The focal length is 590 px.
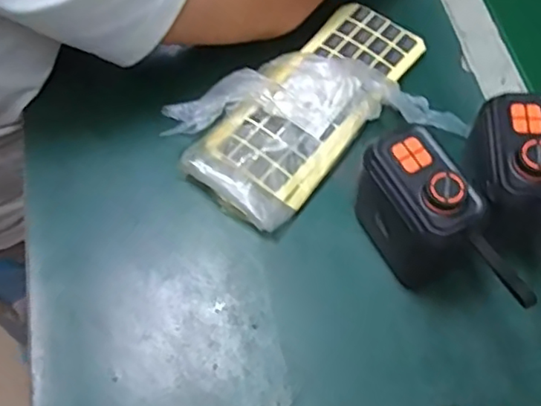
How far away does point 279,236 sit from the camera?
463 mm

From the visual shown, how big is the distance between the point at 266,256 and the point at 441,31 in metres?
0.27

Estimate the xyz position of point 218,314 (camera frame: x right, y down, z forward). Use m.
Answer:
(-0.038, 0.082, 0.435)

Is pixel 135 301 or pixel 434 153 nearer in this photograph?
pixel 434 153

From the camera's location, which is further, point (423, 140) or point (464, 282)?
point (464, 282)

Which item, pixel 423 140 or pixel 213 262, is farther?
pixel 213 262

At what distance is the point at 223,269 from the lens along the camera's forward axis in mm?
450

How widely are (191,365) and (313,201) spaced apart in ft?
0.52

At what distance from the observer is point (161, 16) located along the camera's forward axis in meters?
0.46

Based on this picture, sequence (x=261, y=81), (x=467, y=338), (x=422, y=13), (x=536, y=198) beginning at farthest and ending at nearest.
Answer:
(x=422, y=13) → (x=261, y=81) → (x=467, y=338) → (x=536, y=198)

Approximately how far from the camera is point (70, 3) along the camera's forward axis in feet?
1.37

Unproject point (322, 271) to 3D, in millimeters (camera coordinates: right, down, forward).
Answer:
(40, 53, 454)

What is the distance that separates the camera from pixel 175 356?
0.42 m

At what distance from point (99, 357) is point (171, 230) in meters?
0.11

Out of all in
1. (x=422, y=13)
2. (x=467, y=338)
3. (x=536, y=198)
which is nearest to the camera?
(x=536, y=198)

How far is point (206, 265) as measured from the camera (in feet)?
1.48

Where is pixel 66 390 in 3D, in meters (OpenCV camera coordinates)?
(-0.140, 0.129, 0.411)

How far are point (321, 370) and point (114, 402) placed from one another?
0.14 m

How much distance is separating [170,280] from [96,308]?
0.06 metres

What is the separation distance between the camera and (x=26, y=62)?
498 mm

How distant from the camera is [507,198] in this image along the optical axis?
0.38 metres

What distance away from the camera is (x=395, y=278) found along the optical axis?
1.469 ft

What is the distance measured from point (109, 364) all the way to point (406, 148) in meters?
0.25
